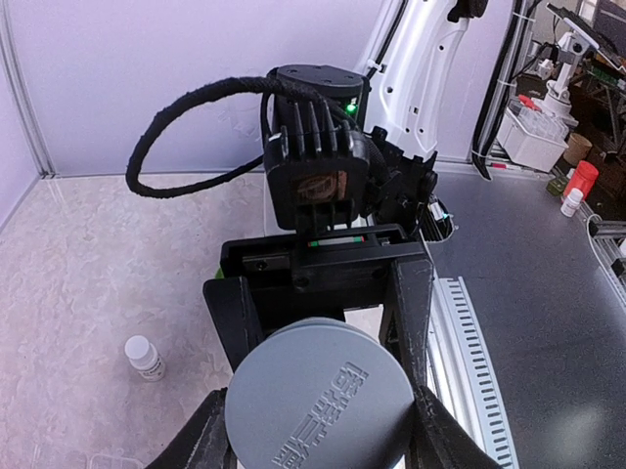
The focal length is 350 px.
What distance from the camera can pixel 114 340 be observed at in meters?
0.38

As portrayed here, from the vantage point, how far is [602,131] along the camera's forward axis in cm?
261.7

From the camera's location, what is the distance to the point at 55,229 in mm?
501

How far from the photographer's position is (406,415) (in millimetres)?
80

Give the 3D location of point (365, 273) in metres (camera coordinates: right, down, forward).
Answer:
(0.025, 0.019, 0.170)

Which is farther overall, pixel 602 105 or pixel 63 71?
pixel 602 105

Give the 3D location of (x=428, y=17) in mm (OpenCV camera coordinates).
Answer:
(103, -197, 257)

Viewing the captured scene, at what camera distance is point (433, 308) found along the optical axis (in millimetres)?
442

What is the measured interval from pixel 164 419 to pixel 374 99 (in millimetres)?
388

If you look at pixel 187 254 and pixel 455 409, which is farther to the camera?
pixel 187 254

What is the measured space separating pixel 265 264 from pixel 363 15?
527mm

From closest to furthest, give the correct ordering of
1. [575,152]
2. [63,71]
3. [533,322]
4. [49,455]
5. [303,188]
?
[303,188] → [49,455] → [533,322] → [63,71] → [575,152]

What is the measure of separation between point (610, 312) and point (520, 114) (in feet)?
1.66

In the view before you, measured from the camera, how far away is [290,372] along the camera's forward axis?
0.275 feet

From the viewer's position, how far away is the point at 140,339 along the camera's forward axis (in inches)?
12.69

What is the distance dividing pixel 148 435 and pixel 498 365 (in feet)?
1.40

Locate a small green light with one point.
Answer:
(350, 107)

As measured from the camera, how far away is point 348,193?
0.13 m
